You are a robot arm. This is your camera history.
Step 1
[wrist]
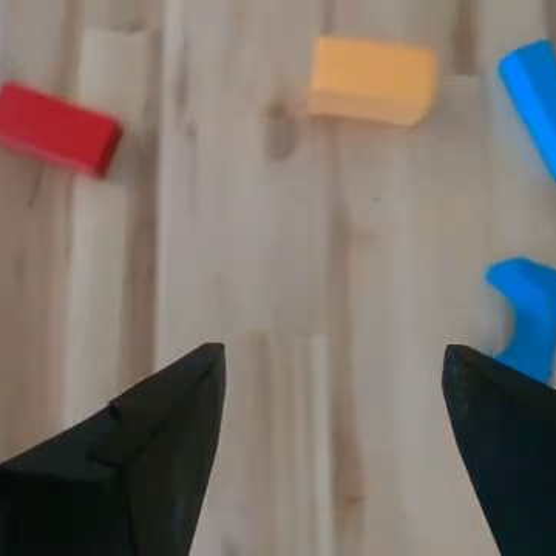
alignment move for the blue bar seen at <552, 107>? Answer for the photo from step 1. I'd say 12.5 cm to the right and 5.3 cm up.
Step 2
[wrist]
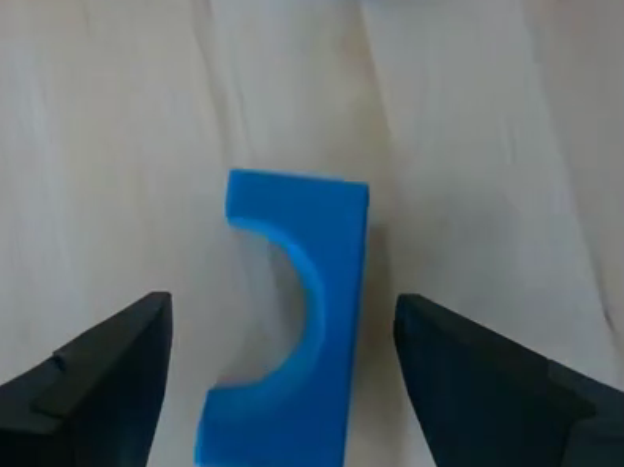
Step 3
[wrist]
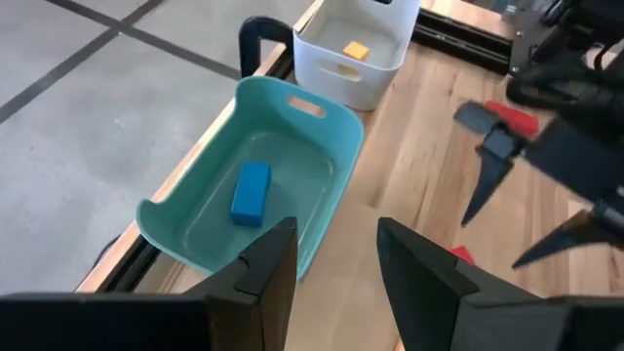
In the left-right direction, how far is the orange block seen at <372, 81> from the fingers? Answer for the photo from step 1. Probably 2.7 cm to the right.
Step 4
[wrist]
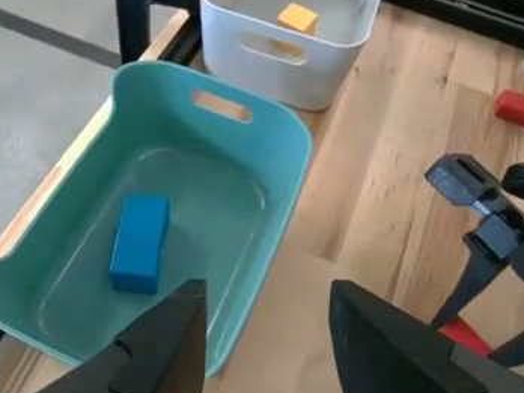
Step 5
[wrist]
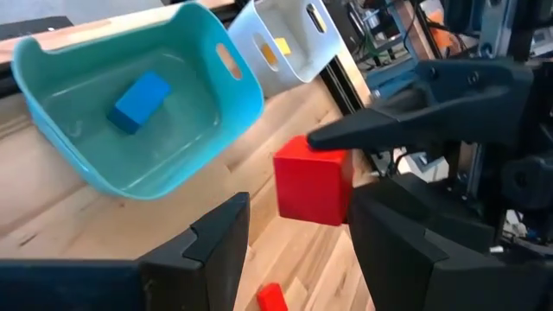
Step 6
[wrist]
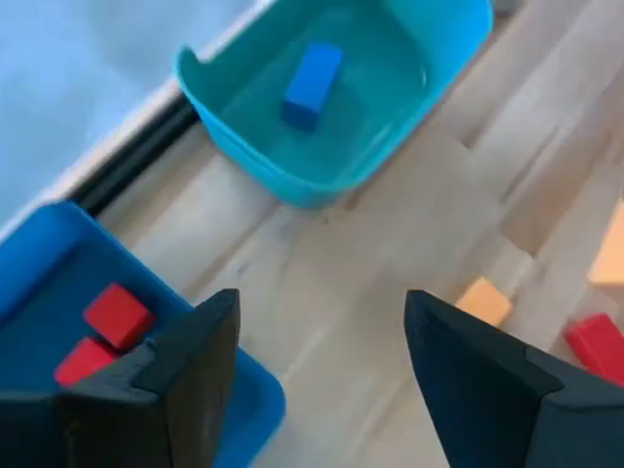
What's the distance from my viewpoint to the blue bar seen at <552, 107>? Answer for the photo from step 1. 26.5 cm or so.
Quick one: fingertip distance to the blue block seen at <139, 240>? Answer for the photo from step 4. The gap is 21.7 cm.
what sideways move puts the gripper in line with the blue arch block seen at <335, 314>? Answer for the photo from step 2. 0.8 cm to the right, roughly.
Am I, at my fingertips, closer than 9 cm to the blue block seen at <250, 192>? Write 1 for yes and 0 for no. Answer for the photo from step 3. 0
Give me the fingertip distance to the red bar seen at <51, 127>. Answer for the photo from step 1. Looks like 21.5 cm.
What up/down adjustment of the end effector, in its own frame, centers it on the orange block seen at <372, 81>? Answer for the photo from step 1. Just 6.5 cm up.
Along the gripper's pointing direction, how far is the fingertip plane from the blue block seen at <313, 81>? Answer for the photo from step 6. I'd say 23.8 cm.
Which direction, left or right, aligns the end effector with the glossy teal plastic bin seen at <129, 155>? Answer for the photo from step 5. Pretty sure it's left.
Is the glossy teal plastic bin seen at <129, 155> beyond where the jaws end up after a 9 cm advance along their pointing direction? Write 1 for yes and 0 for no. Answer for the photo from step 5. 1
